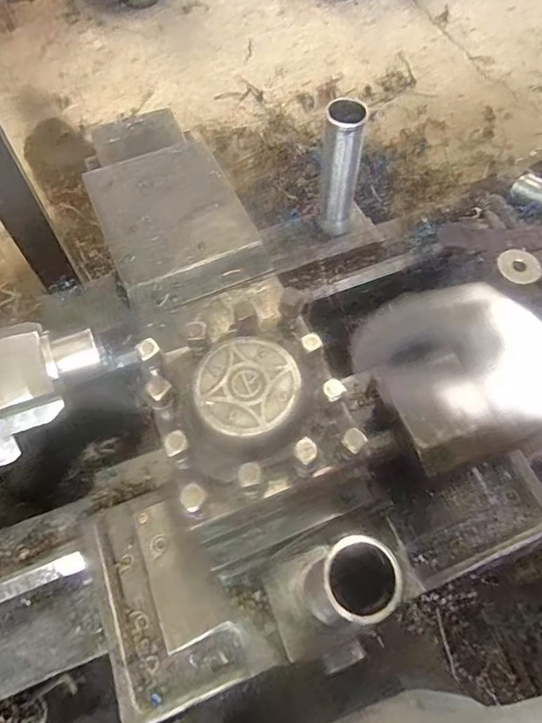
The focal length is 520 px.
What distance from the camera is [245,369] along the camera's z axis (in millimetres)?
405

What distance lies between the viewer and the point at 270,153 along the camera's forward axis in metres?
1.926

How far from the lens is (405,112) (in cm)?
203.0

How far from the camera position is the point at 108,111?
2.053m

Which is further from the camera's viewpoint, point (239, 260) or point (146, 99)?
point (146, 99)

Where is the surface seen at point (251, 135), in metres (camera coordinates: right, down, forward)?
(-0.078, -0.886, 1.966)

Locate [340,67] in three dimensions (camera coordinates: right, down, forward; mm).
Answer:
(294, -1254, 2119)

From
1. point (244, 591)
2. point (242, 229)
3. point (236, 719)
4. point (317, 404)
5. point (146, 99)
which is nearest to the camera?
point (317, 404)

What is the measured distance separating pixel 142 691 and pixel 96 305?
0.430 meters

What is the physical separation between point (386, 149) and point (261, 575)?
1775 millimetres

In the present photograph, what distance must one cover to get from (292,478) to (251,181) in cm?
156.3

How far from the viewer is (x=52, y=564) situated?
57.2cm

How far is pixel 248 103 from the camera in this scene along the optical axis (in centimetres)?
204.0

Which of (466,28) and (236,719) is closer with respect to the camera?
(236,719)

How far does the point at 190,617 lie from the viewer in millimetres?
525

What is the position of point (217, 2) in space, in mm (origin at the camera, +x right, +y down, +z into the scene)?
(-251, -1685, 2317)

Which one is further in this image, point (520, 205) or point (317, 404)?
point (520, 205)

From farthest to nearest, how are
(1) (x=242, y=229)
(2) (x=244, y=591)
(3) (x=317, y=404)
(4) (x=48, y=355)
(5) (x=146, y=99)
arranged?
(5) (x=146, y=99)
(1) (x=242, y=229)
(2) (x=244, y=591)
(4) (x=48, y=355)
(3) (x=317, y=404)

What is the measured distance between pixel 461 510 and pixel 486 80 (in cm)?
214.4

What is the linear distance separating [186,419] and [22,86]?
2283mm

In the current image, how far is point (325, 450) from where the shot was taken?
42.1cm

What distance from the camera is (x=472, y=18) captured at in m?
2.179

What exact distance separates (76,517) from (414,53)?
2.361 m
